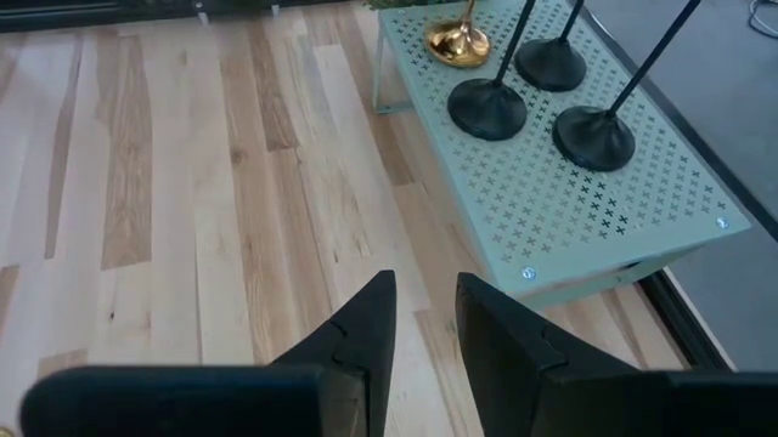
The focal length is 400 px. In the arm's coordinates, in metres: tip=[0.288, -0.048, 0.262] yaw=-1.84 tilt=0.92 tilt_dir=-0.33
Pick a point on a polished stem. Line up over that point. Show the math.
Polished stem: pixel (649, 62)
Where the gripper would land: (375, 409)
Offset right in the picture: about 0.179 m
Offset up in the picture: about 0.199 m
Picture right, in the arm's axes = (cos(yaw), sin(yaw)) = (cos(-1.84), sin(-1.84)) = (-0.266, -0.964)
Picture up, in the arm's axes = (-sin(yaw), cos(yaw)) = (0.964, -0.266)
Move = offset right * picture right + offset up * picture up = 0.179 * (-0.266, -0.964) + 0.199 * (0.964, -0.266) = (0.144, -0.225) m
Goal = tip + move = (0.288, -0.048) + (0.144, -0.225) = (0.432, -0.273) m
Distance to move = sqrt(0.144^2 + (-0.225)^2) = 0.267 m
Lined up before moving (within 0.02 m)? 0.267 >= 0.02, so no
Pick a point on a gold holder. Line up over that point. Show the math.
Gold holder: pixel (457, 43)
Where the gripper would land: (375, 409)
Offset right in the picture: about 0.065 m
Offset up in the picture: about 0.299 m
Picture right, in the arm's axes = (cos(yaw), sin(yaw)) = (cos(-1.84), sin(-1.84)) = (-0.266, -0.964)
Picture up, in the arm's axes = (-sin(yaw), cos(yaw)) = (0.964, -0.266)
Move = offset right * picture right + offset up * picture up = 0.065 * (-0.266, -0.964) + 0.299 * (0.964, -0.266) = (0.271, -0.142) m
Goal = tip + move = (0.288, -0.048) + (0.271, -0.142) = (0.559, -0.190) m
Distance to move = sqrt(0.271^2 + (-0.142)^2) = 0.306 m
Lined up before moving (within 0.02 m)? 0.306 >= 0.02, so no
